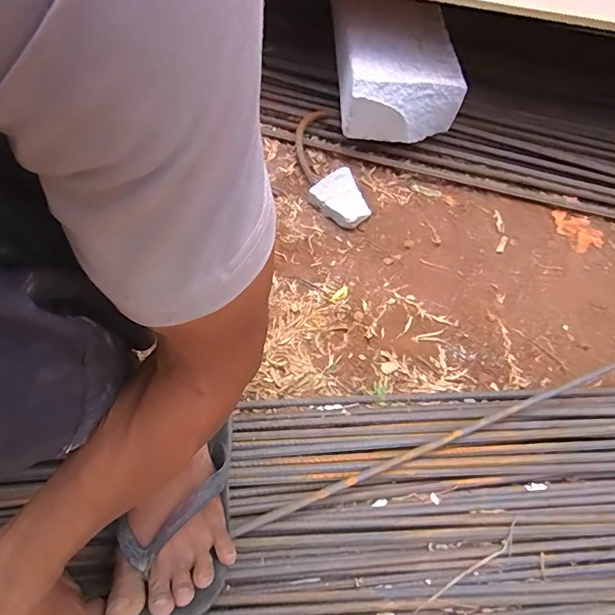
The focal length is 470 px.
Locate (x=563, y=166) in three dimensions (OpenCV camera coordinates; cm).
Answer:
(47.2, -25.7, 95.3)

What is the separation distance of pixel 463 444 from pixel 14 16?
58.2 centimetres

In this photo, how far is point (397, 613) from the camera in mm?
471

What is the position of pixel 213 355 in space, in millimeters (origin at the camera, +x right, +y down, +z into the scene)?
(-52, 27, 252)

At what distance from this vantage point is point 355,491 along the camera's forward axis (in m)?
0.54

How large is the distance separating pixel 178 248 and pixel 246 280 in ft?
0.14

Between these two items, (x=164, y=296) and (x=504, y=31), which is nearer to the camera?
(x=164, y=296)

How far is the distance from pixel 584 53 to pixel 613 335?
57.8 cm

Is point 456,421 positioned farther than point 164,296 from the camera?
Yes

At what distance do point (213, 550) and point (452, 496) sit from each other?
0.28 meters

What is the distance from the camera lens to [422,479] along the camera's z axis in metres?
0.55

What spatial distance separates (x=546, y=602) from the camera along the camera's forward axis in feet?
1.63

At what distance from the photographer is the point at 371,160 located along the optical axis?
941 mm

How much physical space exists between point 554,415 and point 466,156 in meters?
0.54

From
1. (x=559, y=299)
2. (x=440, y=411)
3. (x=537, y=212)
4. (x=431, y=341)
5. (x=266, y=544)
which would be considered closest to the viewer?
(x=266, y=544)

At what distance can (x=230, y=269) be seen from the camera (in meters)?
0.20

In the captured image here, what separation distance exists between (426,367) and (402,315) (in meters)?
0.10

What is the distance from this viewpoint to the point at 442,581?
0.50 meters

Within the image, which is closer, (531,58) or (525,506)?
(525,506)

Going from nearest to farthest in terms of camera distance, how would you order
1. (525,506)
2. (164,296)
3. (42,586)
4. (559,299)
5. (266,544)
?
(164,296) → (42,586) → (266,544) → (525,506) → (559,299)

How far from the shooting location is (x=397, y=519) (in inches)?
20.63

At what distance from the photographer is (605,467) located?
0.59 m

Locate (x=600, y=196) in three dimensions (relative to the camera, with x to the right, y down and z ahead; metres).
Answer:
(0.531, -0.196, 0.938)
